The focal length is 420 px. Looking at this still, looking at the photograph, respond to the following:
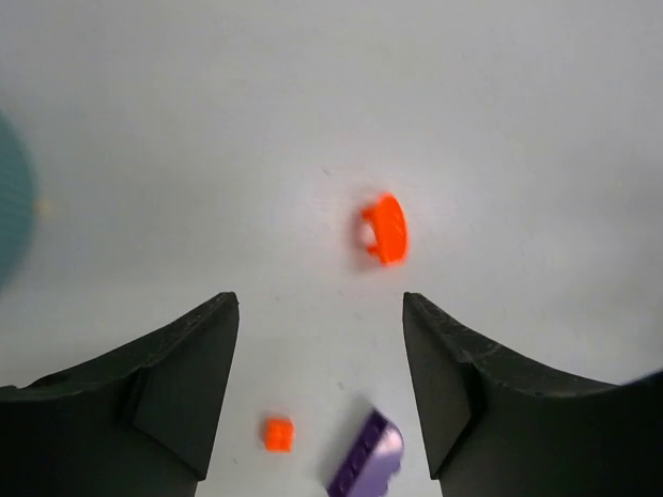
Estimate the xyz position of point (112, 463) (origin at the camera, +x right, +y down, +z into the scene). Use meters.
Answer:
(-0.037, 0.036, 0.069)

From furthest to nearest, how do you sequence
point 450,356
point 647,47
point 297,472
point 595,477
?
point 647,47 → point 297,472 → point 450,356 → point 595,477

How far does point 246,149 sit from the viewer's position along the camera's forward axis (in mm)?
281

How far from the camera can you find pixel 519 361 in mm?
82

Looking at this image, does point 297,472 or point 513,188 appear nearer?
point 297,472

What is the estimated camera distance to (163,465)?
0.088 meters

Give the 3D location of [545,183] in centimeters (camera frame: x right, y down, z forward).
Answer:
(17.3, -5.3, 33.6)

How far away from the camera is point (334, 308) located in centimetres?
28.6

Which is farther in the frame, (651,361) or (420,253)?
(651,361)

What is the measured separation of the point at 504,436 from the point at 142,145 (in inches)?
10.55

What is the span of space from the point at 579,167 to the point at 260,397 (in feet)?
1.016

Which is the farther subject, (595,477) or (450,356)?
(450,356)

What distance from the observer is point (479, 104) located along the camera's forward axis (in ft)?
1.072

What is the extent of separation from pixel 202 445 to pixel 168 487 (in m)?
0.023

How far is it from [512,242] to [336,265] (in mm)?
143

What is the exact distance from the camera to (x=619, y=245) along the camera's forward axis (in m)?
0.349

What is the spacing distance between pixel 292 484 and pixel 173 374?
0.217m

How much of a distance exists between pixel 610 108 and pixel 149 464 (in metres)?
0.423

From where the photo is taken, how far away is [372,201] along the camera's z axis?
0.299 m

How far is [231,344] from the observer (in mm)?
145

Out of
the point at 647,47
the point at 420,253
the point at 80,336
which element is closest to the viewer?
the point at 80,336

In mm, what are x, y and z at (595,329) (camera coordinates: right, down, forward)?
(215, 66, 336)

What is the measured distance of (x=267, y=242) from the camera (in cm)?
27.9
